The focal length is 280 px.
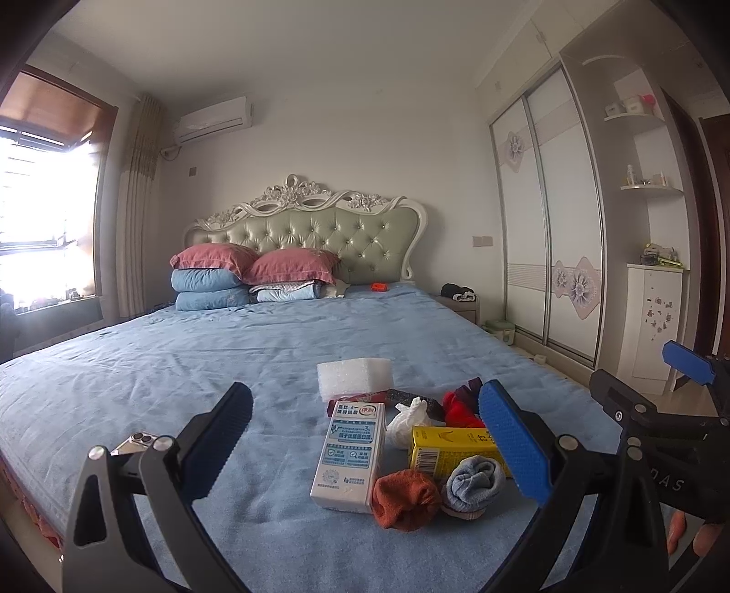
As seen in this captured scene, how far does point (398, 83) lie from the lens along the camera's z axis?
2055 millimetres

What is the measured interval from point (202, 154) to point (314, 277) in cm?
182.3

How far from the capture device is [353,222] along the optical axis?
2144mm

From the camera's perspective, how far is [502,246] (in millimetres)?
2289

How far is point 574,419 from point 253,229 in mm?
2355

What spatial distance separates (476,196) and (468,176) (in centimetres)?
19.8

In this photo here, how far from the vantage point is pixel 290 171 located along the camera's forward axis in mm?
2152

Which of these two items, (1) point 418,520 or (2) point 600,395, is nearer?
(2) point 600,395

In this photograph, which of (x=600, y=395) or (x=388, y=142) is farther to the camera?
(x=388, y=142)

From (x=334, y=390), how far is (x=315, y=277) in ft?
4.669

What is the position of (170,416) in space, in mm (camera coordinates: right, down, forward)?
(-333, 188, 363)

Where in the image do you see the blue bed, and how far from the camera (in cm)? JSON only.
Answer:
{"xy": [183, 365], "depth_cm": 61.1}

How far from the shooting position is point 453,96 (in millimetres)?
2074

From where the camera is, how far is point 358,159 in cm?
215.9

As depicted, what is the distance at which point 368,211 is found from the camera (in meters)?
2.146

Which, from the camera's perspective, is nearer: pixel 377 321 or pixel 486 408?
pixel 486 408

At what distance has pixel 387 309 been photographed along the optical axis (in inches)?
49.17

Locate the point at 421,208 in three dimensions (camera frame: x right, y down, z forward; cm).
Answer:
(43.9, -78.6, 215.6)
